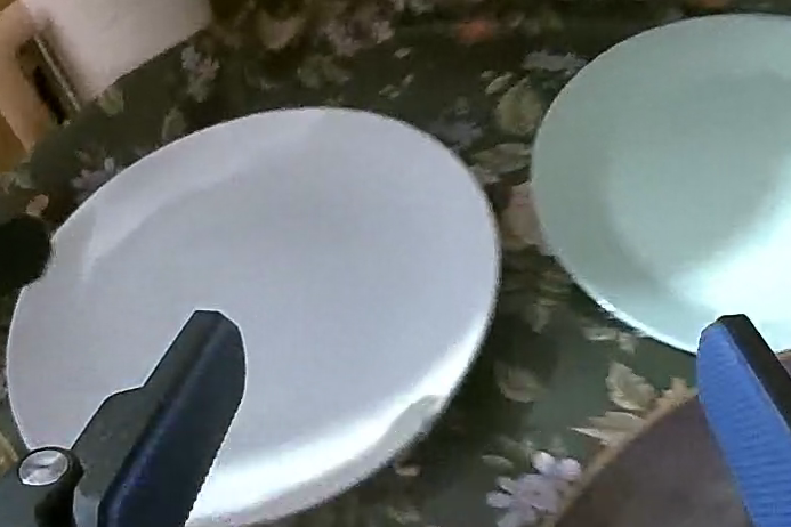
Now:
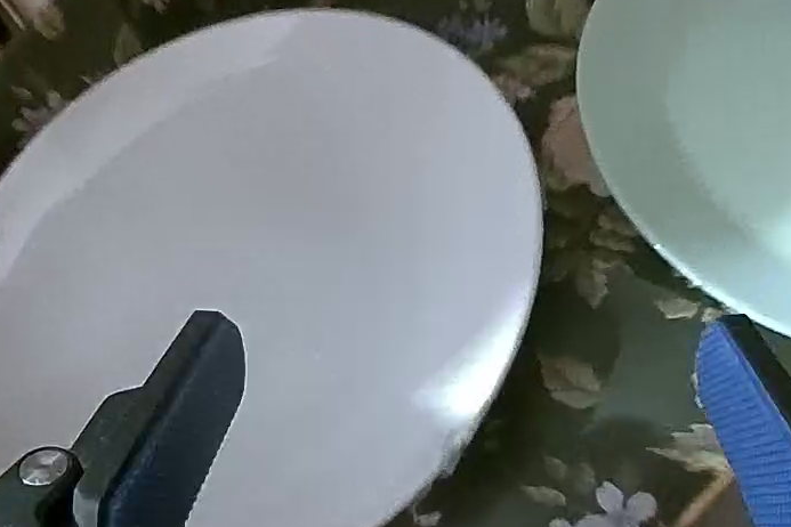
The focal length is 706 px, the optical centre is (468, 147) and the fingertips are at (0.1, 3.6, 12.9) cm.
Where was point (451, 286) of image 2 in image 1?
[423, 311]
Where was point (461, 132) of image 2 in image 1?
[440, 204]
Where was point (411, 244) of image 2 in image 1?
[398, 285]
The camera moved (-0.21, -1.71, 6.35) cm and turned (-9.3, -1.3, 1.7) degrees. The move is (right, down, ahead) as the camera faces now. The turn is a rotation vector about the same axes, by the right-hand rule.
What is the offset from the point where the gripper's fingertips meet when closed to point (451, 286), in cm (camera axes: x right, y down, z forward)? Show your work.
Match in image 1: (423, 311)
Lens distortion: small
Corrected for the turn = (423, 311) rotated by (9.3, 1.3, -1.7) degrees = (443, 194)
Disparity in y = 194 - 286 = -92 px
Pixels from centre = 194 - 147 = 47 px
Depth = (focal length * move down - pixels from centre * move ahead) / disparity = (706 * (-1.71) - 47 * 6.35) / (-92) = (-1207.26 - 298.45) / (-92) = -1505.71 / (-92) = 16.4 cm
Right of the camera = (x - centre x) * depth / focal length = (451 - 468) * 16.4 / 706 = -0.4 cm
Down from the camera = (y - centre y) * depth / focal length = (286 - 147) * 16.4 / 706 = 3.2 cm
Offset = (right, down, depth) - fingertips = (-0.4, 3.2, 16.4) - (0.1, 3.6, 12.9) = (-0.5, -0.4, 3.5) cm
Between the fingers? no
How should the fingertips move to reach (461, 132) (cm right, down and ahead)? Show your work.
Match in image 1: (440, 204)
Lens distortion: small
Corrected for the turn = (440, 204) rotated by (9.3, 1.3, -1.7) degrees = (456, 90)
Disparity in y = 90 - 132 = -42 px
Pixels from centre = 90 - 147 = -57 px
Depth = (focal length * move down - pixels from centre * move ahead) / disparity = (706 * (-1.71) - (-57) * 6.35) / (-42) = (-1207.26 - (-361.95)) / (-42) = -845.31 / (-42) = 20.1 cm
Right of the camera = (x - centre x) * depth / focal length = (461 - 468) * 20.1 / 706 = -0.2 cm
Down from the camera = (y - centre y) * depth / focal length = (132 - 147) * 20.1 / 706 = -0.4 cm
Offset = (right, down, depth) - fingertips = (-0.2, -0.4, 20.1) - (0.1, 3.6, 12.9) = (-0.3, -4.0, 7.2) cm
Between the fingers? no
